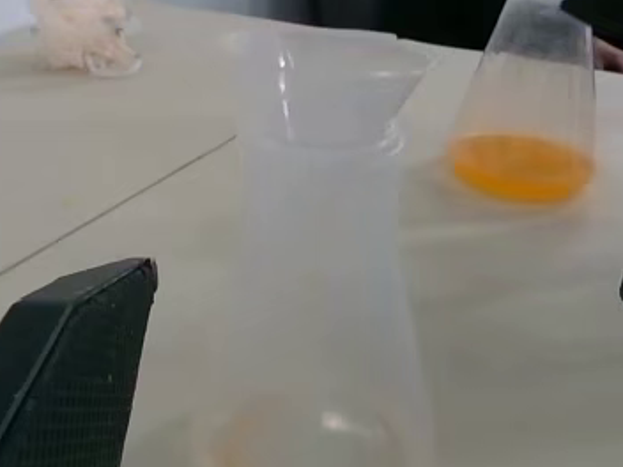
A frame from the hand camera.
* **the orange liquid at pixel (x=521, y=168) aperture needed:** 0.038 m.
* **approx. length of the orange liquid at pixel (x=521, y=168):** 0.086 m.
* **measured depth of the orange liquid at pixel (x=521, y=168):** 0.417 m.
